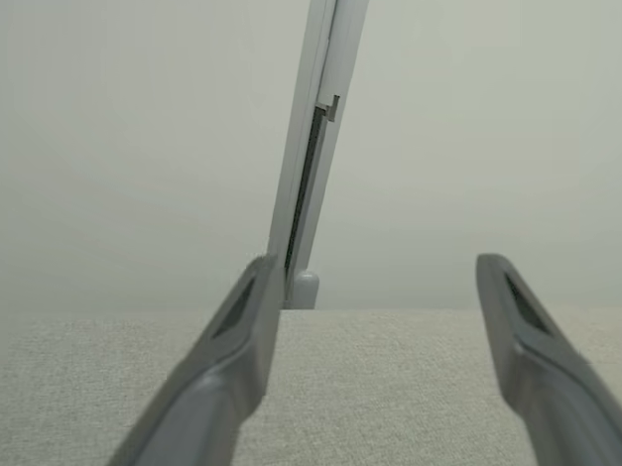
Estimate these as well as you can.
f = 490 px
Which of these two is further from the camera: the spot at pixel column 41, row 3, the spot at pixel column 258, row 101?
Seen from the camera, of the spot at pixel column 41, row 3 and the spot at pixel column 258, row 101 the further one is the spot at pixel column 258, row 101.
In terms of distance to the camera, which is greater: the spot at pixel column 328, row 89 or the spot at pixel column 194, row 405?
Given the spot at pixel column 328, row 89 and the spot at pixel column 194, row 405, the farther one from the lens is the spot at pixel column 328, row 89.
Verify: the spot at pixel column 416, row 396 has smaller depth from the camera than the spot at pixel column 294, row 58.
yes
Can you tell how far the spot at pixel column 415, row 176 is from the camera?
The spot at pixel column 415, row 176 is at a depth of 71.5 cm.
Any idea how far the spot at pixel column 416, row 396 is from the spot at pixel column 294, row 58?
Measured in 3D, the distance from the spot at pixel column 416, row 396 to the spot at pixel column 294, row 58 is 44.4 cm.
